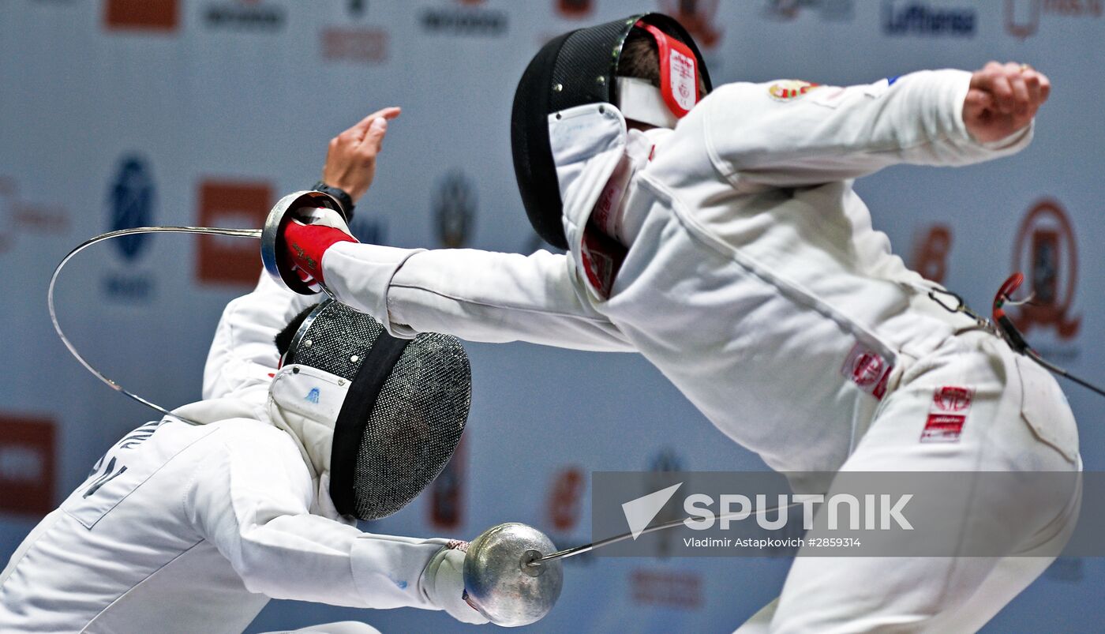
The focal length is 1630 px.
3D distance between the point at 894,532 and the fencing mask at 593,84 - 0.69 metres
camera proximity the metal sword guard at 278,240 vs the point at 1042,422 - the point at 1042,422
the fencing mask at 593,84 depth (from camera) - 2.11 metres
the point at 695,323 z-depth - 2.01 metres
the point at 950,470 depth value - 1.89 metres
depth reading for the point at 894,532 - 1.90 metres
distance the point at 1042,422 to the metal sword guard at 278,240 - 1.07 metres
